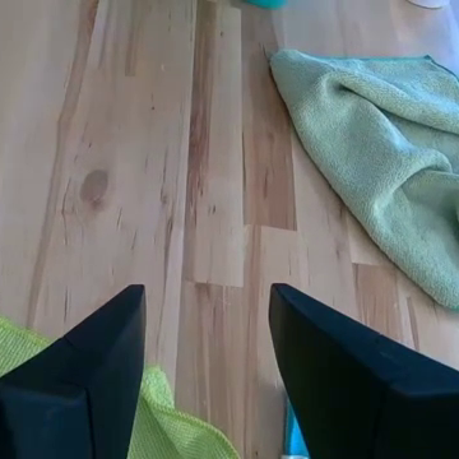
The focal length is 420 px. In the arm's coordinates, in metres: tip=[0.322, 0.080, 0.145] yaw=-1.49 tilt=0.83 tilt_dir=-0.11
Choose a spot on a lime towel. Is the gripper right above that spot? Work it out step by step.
Lime towel: at (8, 352)
Going straight down, the gripper lands at: (137, 371)
Offset right in the image ≈ -0.074 m
Offset up in the image ≈ 0.007 m
Image right, in the arm's axes = (cos(yaw), sin(yaw)) = (cos(-1.49), sin(-1.49)) = (0.081, -0.997)
Image up, in the arm's axes = (-sin(yaw), cos(yaw)) = (0.997, 0.081)
Move = offset right × image right + offset up × image up = -0.074 × (0.081, -0.997) + 0.007 × (0.997, 0.081) = (0.001, 0.074) m
Target = tip + move = (0.322, 0.080) + (0.001, 0.074) = (0.323, 0.154) m
Length of the move = √(0.001² + 0.074²) = 0.074 m
Lined up (within 0.02 m)? 0.074 ≥ 0.02, so no
